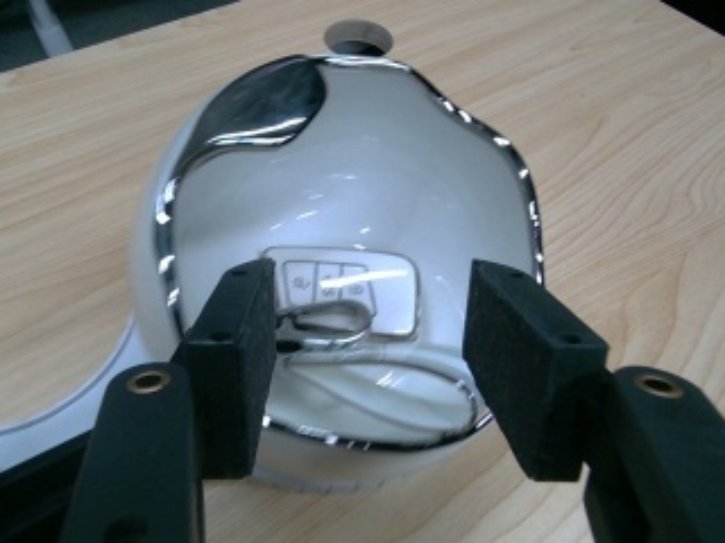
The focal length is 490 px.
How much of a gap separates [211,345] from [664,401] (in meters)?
0.063

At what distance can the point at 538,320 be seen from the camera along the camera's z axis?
83 millimetres

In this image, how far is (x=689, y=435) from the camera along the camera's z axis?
0.204ft

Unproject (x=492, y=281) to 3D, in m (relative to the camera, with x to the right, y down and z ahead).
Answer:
(0.025, 0.002, 0.097)

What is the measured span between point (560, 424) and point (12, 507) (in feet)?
0.253

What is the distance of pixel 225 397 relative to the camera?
7.4 cm

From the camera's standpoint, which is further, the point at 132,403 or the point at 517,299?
the point at 517,299

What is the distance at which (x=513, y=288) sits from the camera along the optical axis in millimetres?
95

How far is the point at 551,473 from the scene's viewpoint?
0.081 meters

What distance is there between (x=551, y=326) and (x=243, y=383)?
1.95 inches

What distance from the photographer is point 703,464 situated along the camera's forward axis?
0.058 m

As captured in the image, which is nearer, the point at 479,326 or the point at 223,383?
the point at 223,383

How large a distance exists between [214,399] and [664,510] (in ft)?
0.191

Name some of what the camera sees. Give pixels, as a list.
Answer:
- white chrome-rimmed bowl (343,193)
- key fob (350,290)

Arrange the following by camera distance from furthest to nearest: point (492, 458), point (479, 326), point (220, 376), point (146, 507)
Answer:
point (492, 458)
point (479, 326)
point (220, 376)
point (146, 507)

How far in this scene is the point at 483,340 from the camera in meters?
0.100

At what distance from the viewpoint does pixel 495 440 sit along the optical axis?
11.55 inches

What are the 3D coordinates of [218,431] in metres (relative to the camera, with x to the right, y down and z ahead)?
(-0.023, 0.025, 0.075)
